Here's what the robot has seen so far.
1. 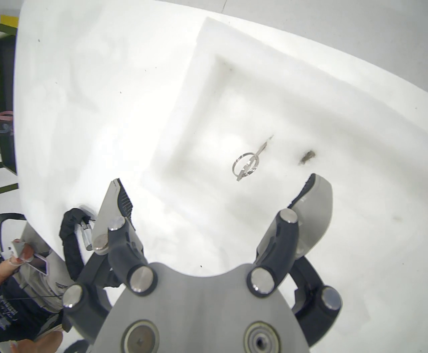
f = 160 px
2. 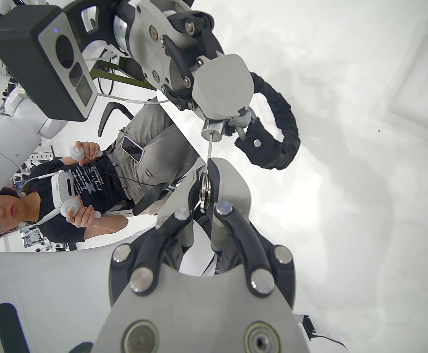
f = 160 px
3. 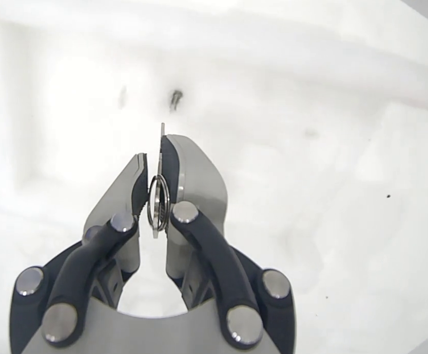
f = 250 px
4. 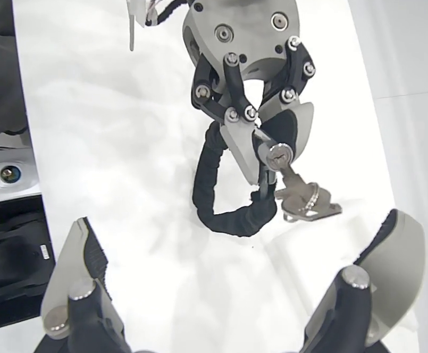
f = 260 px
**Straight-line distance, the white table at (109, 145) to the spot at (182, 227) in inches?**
It's about 6.8 inches.

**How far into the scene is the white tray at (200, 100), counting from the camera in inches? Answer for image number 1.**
Its depth is about 6.9 inches.

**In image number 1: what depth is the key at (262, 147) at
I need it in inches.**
About 6.3 inches from the camera.

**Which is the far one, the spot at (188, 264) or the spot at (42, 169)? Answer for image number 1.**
Probably the spot at (42, 169).

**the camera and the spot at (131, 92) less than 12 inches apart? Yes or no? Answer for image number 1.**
Yes

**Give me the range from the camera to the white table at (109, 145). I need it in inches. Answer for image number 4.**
I'd estimate 16.4 inches.

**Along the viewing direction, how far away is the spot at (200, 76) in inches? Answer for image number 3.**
6.8 inches.

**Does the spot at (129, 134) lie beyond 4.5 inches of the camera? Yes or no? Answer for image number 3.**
Yes

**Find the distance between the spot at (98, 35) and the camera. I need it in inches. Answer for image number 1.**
8.1 inches from the camera.

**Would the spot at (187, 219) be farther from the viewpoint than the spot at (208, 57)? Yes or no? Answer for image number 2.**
No

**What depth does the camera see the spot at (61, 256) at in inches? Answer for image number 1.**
The camera is 16.4 inches from the spot at (61, 256).

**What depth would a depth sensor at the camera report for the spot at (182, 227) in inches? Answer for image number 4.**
Estimated at 16.2 inches.

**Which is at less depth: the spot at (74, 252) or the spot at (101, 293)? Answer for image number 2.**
The spot at (101, 293), I think.

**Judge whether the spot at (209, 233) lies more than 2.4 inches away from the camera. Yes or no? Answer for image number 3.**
Yes

